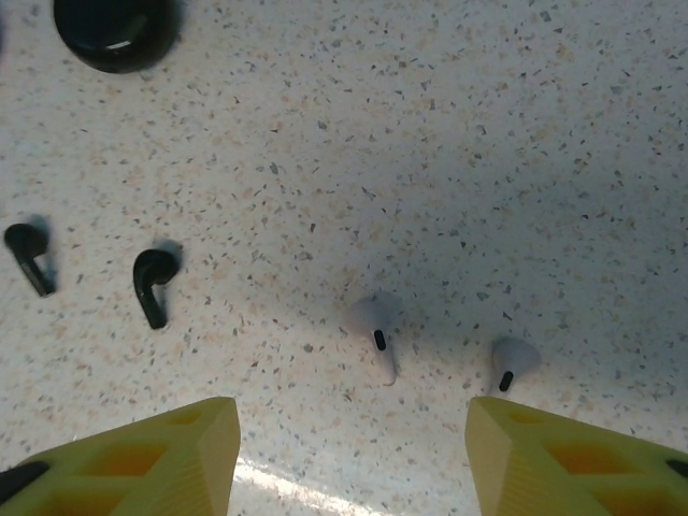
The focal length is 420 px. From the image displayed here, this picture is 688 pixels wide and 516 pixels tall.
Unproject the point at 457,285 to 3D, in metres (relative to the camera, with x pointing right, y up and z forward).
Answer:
(0.043, -0.009, 0.163)

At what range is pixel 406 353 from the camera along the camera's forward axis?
0.163 m

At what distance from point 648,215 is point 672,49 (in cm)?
6.4

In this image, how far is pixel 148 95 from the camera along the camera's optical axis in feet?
0.595

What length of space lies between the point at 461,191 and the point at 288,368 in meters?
0.098

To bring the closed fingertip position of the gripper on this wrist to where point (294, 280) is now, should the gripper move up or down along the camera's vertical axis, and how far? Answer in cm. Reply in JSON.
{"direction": "up", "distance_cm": 2.7}

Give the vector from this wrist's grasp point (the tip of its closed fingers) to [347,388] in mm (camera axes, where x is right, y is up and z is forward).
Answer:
(-1, -15, 72)

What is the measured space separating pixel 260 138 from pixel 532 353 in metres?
0.136

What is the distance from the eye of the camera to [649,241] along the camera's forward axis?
0.156m

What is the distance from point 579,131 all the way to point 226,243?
5.78 inches

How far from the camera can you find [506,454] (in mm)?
71

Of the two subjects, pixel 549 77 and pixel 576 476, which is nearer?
pixel 576 476

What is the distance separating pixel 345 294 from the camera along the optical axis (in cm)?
16.7

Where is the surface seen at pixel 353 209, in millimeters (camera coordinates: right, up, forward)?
(3, 21, 169)

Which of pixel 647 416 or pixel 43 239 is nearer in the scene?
pixel 647 416

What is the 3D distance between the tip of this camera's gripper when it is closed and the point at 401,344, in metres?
0.074

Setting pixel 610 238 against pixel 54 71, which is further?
pixel 54 71

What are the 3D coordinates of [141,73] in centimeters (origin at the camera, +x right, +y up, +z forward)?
(-8.9, 8.2, 18.2)

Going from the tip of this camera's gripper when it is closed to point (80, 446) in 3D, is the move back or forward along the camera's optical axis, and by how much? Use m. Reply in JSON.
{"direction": "back", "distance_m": 0.025}

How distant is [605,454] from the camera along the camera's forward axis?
2.66 inches

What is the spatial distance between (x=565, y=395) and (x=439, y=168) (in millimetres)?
99

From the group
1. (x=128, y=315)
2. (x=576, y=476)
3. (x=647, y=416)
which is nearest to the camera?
(x=576, y=476)

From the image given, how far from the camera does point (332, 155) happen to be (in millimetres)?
171

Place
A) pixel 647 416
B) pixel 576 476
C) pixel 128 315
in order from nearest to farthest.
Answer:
1. pixel 576 476
2. pixel 647 416
3. pixel 128 315

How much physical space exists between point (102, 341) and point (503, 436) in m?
0.167

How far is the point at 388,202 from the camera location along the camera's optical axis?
0.550ft

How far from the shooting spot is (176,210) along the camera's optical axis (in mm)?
177
